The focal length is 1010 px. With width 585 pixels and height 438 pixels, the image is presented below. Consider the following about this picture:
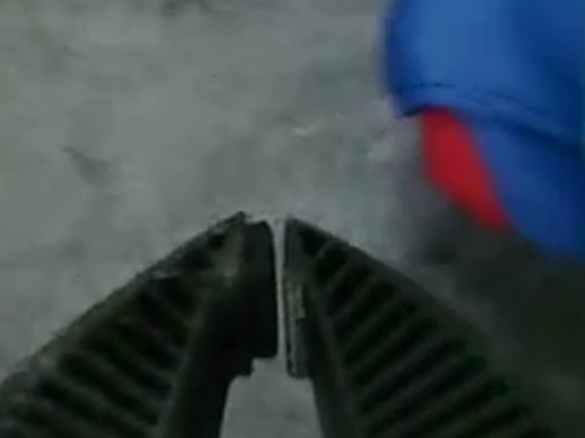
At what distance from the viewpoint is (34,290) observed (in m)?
0.183

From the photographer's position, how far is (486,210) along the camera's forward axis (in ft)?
0.592

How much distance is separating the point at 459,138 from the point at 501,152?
1.6 cm

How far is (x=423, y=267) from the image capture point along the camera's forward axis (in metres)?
0.201

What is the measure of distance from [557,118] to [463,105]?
1.5cm

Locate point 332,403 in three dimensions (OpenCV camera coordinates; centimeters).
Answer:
(0.4, 1.9, 10.6)

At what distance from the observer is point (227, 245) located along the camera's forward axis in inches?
4.95

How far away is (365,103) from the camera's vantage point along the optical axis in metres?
0.204

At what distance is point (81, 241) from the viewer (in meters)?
0.186

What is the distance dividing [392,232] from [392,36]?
4.6cm

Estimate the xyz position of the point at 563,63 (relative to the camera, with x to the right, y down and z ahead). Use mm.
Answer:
(44, -25, 162)

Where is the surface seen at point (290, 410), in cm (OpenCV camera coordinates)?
(0.0, 3.5, 19.0)

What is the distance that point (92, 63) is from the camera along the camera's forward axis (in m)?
0.192

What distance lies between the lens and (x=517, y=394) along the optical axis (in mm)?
98

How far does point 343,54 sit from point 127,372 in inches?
4.47

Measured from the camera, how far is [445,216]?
0.204 metres

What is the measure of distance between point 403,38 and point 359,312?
66 millimetres

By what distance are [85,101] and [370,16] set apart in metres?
0.061
